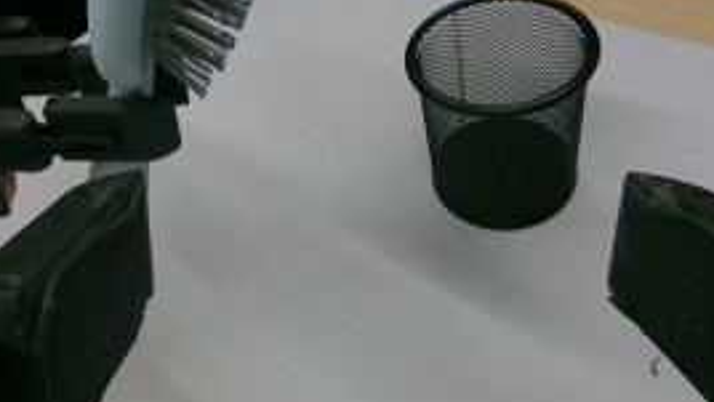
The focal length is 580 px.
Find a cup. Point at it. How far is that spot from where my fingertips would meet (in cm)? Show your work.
Where the fingertips would meet: pixel (375, 197), depth ~ 11.2 cm
Cup: pixel (504, 51), depth ~ 32.2 cm
Forward = object depth - fingertip depth = 32.2 - 11.2 = 21.0 cm
Right of the fingertips ~ 8.9 cm
Down from the fingertips ~ -6.9 cm
Distance = sqrt(forward**2 + right**2 + down**2) = sqrt(21.0**2 + 8.9**2 + (-6.9)**2) = 23.8 cm
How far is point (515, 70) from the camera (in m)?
0.33
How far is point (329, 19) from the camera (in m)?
0.49
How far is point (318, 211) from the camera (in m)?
0.36
